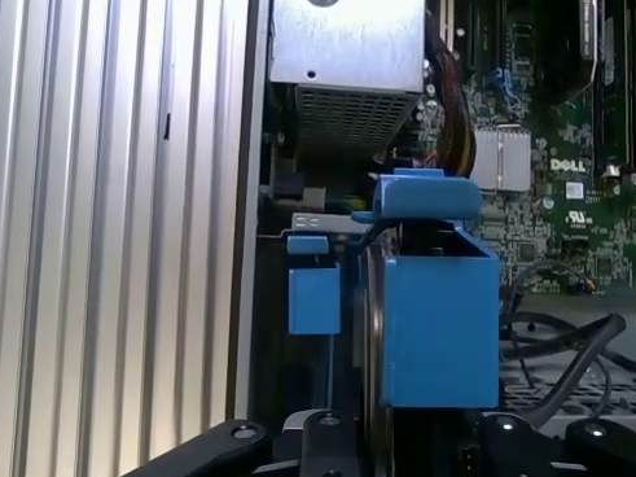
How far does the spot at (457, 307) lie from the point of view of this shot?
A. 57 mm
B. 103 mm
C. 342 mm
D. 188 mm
B
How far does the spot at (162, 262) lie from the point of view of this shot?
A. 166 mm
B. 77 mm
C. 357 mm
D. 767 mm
C
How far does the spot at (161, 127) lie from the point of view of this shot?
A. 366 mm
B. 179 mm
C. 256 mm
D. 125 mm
A
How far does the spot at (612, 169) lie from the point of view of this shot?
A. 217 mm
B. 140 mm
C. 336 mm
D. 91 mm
C
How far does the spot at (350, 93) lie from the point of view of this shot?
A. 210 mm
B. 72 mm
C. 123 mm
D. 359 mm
A
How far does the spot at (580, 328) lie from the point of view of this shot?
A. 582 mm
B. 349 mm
B
